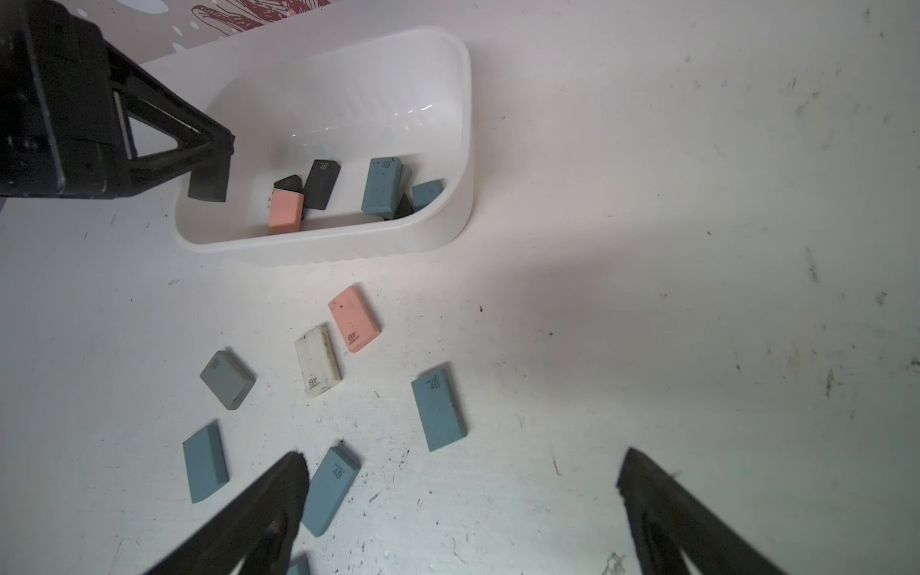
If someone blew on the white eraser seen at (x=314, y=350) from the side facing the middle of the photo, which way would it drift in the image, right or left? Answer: left
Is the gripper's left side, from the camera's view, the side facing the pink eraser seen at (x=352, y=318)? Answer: yes
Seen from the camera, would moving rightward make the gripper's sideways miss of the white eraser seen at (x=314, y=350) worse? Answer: yes
